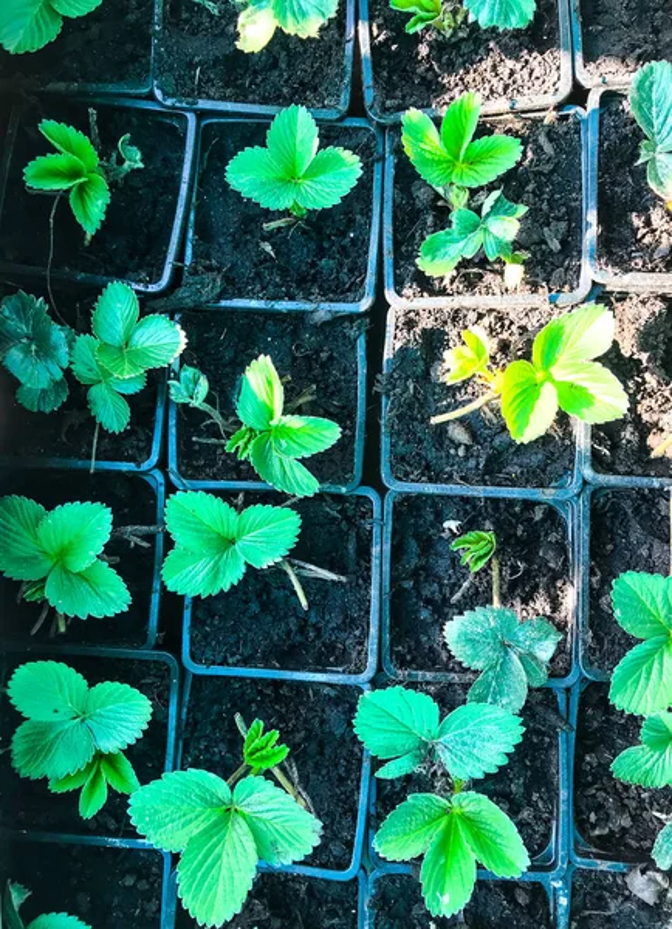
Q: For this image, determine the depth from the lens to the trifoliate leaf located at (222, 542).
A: 62.2 cm.
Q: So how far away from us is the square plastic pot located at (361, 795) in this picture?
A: 65.0 cm.
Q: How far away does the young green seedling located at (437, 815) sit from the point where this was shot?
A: 60.2 cm.
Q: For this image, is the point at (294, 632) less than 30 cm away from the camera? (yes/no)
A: No.
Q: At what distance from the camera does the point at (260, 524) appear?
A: 61.7 cm.
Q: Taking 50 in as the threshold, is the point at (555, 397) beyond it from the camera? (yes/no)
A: No.
